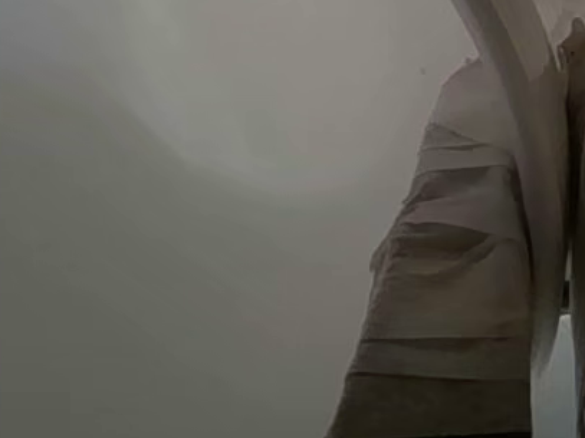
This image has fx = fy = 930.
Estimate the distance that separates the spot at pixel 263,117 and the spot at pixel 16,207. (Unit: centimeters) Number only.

4.7

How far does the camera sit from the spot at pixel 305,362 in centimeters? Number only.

17.7

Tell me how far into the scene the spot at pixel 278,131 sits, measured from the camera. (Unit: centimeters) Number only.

17.3

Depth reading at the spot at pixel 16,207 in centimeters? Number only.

18.0

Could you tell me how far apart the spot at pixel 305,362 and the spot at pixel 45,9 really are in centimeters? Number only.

7.7

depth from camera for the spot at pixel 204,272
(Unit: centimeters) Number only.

18.3

